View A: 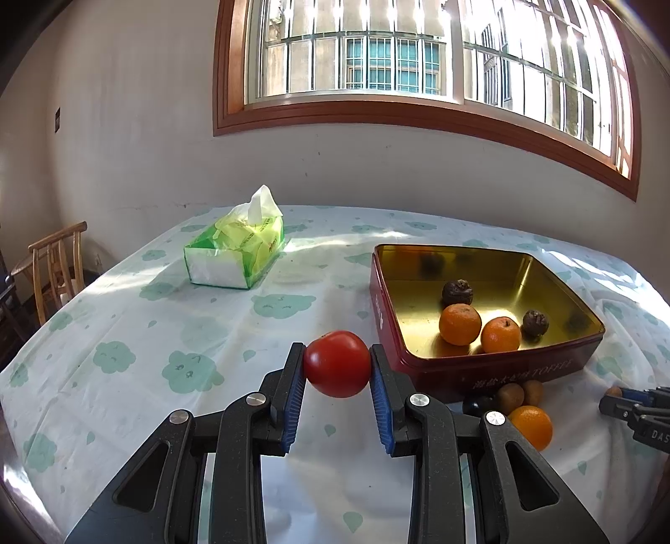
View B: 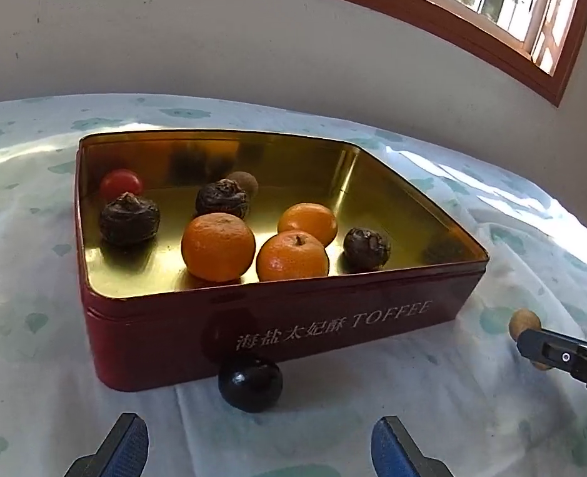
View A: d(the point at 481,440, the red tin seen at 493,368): 0.11 m
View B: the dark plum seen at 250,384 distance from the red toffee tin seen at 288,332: 0.03 m
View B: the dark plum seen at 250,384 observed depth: 0.14 m
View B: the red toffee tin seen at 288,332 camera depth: 0.16 m
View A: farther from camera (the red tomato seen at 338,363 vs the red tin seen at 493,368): The red tin
